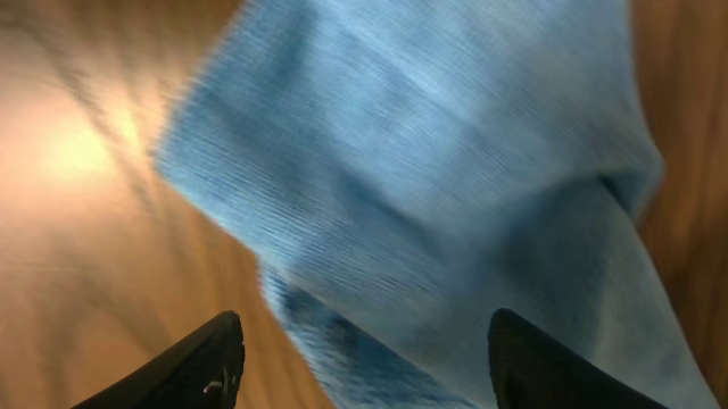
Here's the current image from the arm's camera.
- fingertip advance needed to reach the blue cloth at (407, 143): 48 mm
- TCP correction for the blue cloth: right 15 mm, up 38 mm
